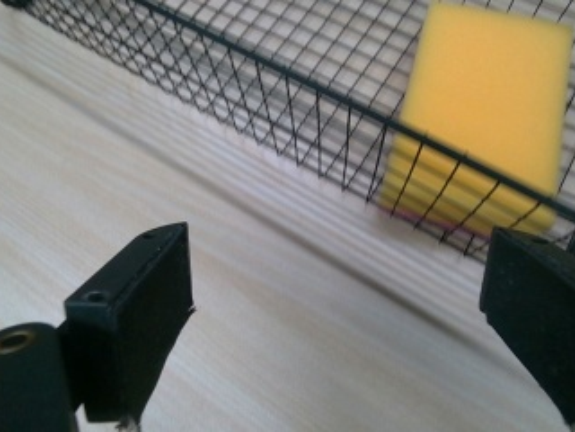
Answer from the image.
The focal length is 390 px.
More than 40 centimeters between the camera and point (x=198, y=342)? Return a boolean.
false
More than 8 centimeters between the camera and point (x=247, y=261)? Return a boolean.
true
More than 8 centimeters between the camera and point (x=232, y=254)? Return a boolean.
true
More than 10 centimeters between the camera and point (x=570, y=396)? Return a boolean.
false
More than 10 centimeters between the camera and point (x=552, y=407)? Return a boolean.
true
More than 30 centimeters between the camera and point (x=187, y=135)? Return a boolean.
false
